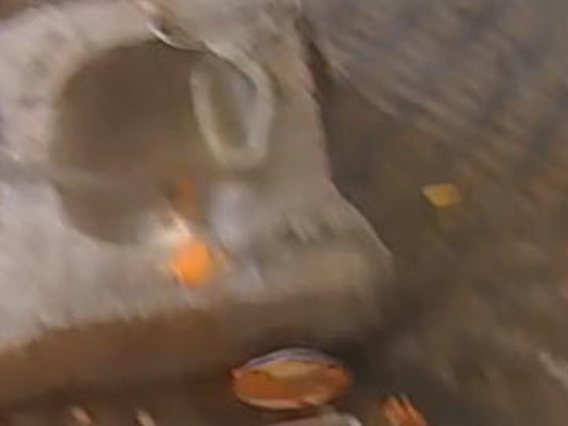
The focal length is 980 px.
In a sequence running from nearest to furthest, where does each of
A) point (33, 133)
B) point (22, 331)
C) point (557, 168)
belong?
point (22, 331), point (33, 133), point (557, 168)

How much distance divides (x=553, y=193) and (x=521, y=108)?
83 millimetres

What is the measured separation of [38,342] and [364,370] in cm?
20.7

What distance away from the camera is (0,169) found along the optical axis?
56.6 centimetres

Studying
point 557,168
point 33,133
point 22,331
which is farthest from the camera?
point 557,168

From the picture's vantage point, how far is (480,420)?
0.61 metres

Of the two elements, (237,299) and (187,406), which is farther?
(187,406)

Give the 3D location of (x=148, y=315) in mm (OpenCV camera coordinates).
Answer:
(-75, 56, 538)

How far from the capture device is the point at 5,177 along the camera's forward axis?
56.6 cm

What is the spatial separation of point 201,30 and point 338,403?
0.815 feet

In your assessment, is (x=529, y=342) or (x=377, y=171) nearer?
(x=529, y=342)

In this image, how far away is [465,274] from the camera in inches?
25.47

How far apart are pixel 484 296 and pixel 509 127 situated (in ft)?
0.47

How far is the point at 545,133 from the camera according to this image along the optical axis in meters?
0.71

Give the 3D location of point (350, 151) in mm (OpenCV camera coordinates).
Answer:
(48, -45, 707)

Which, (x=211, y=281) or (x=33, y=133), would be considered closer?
(x=211, y=281)

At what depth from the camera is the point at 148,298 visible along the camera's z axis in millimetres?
538

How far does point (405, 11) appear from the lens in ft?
2.59

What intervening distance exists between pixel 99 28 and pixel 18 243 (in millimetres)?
163

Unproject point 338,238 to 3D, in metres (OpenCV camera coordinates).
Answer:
(0.030, 0.014, 0.543)

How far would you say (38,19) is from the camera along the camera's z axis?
64.5 centimetres

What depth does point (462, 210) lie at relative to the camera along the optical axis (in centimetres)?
67.8

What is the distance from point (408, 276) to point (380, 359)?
6.1 cm
